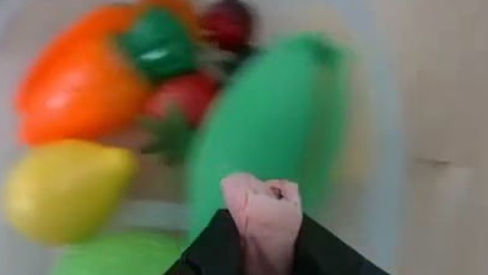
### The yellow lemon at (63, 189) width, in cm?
5.6

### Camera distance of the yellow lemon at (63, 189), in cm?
18.2

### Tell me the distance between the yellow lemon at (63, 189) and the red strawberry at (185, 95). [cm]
7.2

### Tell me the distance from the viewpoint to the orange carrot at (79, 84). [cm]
18.2

